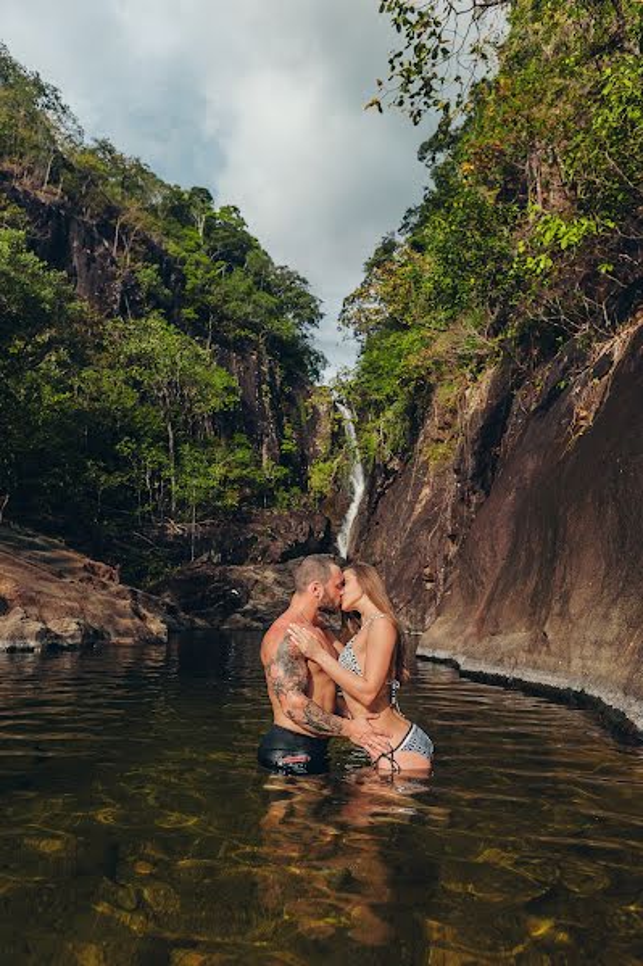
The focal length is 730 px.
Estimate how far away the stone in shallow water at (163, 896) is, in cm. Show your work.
Edge pixels: (142, 898), (179, 898)
Actual size ≈ 16.5 cm
Size in pixels = 179 − 142 = 37 px
Depth = focal length × actual size ÷ size in pixels = 730 × 16.5 ÷ 37 = 325.5 cm
